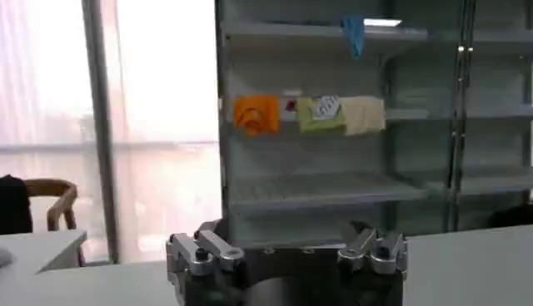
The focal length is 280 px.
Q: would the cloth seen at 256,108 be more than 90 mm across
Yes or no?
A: yes
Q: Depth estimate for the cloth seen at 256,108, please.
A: 1065 mm
